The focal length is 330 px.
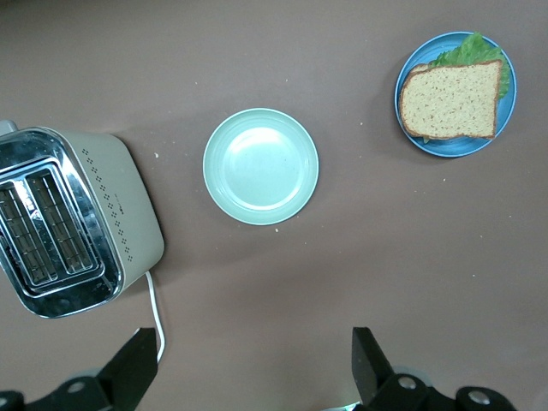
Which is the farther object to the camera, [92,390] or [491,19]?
[491,19]

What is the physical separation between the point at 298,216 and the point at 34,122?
19.71 inches

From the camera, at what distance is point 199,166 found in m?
0.594

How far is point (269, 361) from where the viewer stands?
65.6 centimetres

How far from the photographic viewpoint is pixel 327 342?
25.45 inches

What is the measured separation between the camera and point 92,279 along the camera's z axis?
0.442m

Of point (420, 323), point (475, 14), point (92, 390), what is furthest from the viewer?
point (420, 323)

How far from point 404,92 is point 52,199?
53.5 centimetres

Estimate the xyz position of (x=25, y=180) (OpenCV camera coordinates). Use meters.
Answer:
(-0.320, -0.037, 0.418)

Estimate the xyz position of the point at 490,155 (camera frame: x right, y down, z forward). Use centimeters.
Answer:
(37.7, -9.5, 58.1)

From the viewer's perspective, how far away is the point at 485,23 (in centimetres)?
54.7

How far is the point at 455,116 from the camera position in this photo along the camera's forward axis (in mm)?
515

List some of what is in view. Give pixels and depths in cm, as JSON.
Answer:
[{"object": "blue plate", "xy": [448, 148], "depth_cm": 56.9}, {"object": "sandwich", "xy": [451, 99], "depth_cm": 51.4}]

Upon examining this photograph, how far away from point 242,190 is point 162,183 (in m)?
0.148

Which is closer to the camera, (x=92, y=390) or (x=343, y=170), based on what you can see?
(x=92, y=390)

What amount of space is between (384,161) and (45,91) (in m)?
0.609

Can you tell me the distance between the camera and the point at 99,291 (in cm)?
44.7

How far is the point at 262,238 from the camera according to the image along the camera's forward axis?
61.4 centimetres
